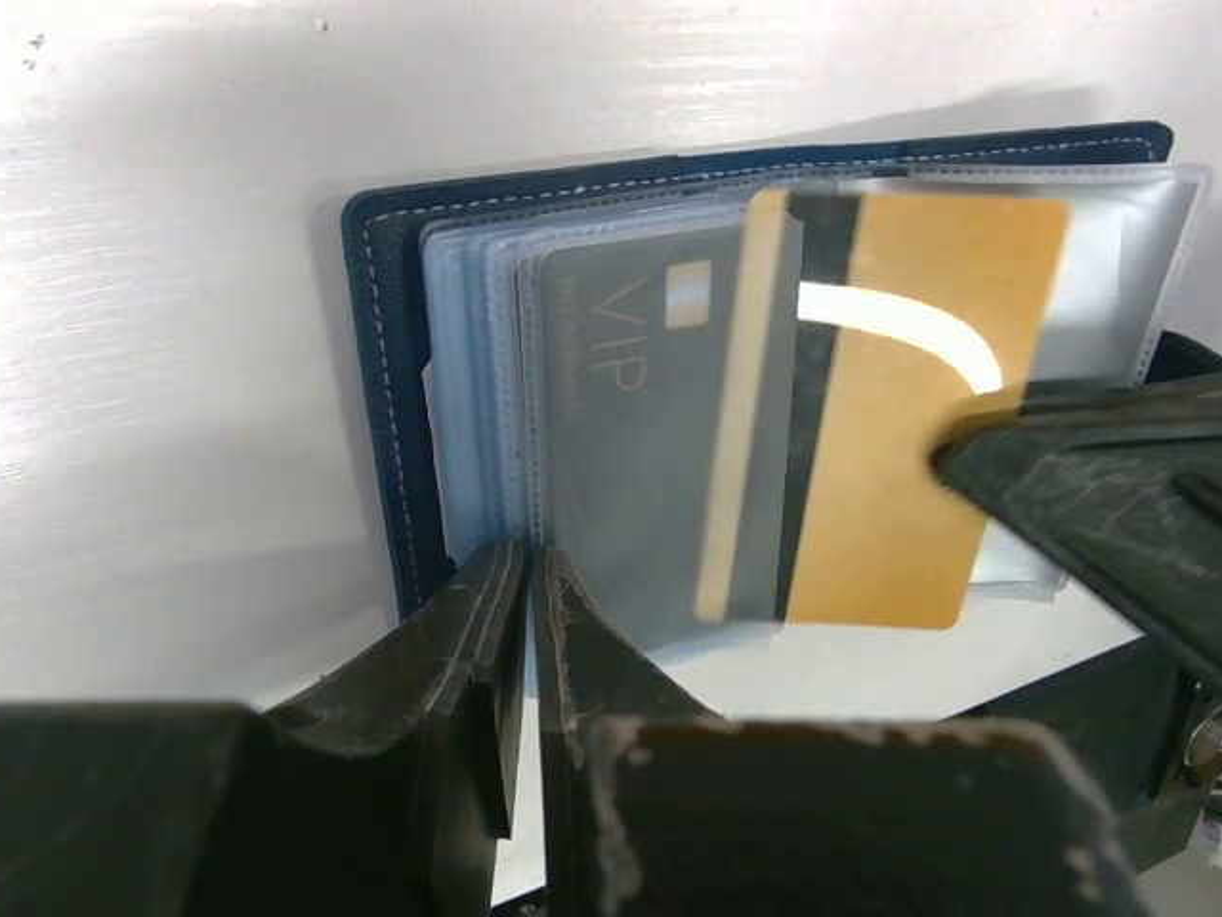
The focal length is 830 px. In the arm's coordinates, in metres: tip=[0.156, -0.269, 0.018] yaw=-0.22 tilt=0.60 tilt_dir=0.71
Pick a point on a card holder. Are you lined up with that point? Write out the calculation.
Card holder: pixel (386, 214)
Going straight down, the gripper lands at: (505, 532)
Gap right in the picture ~ -0.019 m
Gap up in the picture ~ 0.060 m
Picture right, in the arm's axes = (cos(yaw), sin(yaw)) = (cos(-0.22), sin(-0.22)) = (0.976, -0.218)
Picture up, in the arm's axes = (-sin(yaw), cos(yaw)) = (0.218, 0.976)
Move = gap right * picture right + gap up * picture up = -0.019 * (0.976, -0.218) + 0.060 * (0.218, 0.976) = (-0.005, 0.063) m
New position = tip + move = (0.156, -0.269) + (-0.005, 0.063) = (0.151, -0.206) m
Distance to move = sqrt((-0.005)**2 + 0.063**2) = 0.063 m
Lined up (within 0.02 m)? 0.063 >= 0.02, so no
